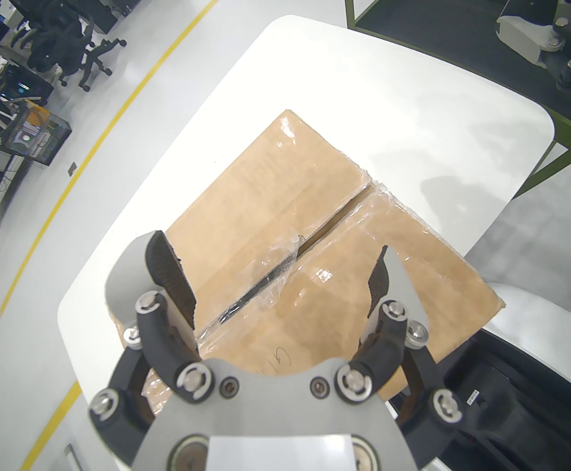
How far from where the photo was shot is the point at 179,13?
5.941ft

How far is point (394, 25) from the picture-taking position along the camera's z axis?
1.876 feet

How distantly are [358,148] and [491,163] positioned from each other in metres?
0.186

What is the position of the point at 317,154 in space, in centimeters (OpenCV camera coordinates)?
(3.6, -7.4, 19.0)

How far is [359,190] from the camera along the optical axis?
168mm

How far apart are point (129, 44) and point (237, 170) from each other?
3.027 meters

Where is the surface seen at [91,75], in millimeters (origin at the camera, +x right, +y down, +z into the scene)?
(-2079, -1813, 2169)

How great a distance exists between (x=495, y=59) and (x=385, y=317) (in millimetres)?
789

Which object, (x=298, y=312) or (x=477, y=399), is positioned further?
(x=477, y=399)

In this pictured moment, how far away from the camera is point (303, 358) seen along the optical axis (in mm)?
160

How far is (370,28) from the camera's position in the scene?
23.40 inches

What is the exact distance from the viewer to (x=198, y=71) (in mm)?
1525

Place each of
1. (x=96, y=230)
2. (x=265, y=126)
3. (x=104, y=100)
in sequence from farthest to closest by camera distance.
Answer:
(x=104, y=100)
(x=96, y=230)
(x=265, y=126)

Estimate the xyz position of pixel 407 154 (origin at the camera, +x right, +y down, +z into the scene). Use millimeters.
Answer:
(201, -129, 324)

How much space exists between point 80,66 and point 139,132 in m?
1.545

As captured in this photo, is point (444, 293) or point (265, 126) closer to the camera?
point (444, 293)

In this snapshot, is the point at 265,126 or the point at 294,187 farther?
the point at 265,126

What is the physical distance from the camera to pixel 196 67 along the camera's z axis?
154.5 centimetres

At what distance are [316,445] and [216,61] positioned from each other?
2004 mm

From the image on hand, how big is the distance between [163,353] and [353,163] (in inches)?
7.09

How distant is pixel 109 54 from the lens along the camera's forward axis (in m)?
2.132

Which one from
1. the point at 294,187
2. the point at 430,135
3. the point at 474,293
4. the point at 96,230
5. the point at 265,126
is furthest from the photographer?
the point at 96,230

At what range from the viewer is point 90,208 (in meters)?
1.621
